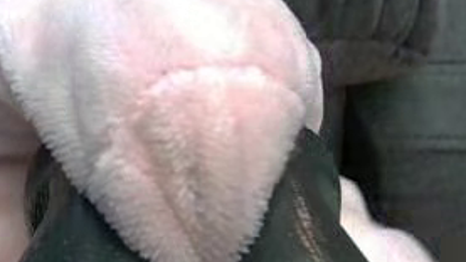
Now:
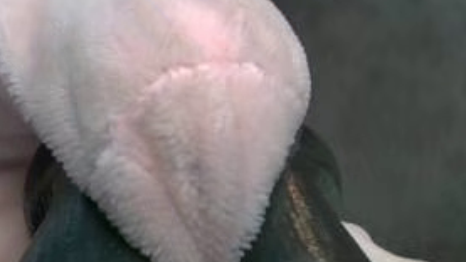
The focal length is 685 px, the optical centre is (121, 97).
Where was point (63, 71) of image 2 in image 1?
moved
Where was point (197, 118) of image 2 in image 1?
moved
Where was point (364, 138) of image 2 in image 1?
out of view
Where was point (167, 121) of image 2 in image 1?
moved
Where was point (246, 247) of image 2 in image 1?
on the gripper
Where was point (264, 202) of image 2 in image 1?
on the gripper
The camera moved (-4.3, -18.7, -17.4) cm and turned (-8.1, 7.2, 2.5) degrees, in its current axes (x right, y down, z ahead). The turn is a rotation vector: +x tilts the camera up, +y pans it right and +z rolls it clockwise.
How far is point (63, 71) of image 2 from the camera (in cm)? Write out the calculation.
Match in image 1: it moved, so can't triangulate
Depth by eye: about 6.8 cm
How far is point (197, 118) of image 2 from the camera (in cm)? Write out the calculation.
Match in image 1: it moved, so can't triangulate
Depth by eye: about 6.0 cm
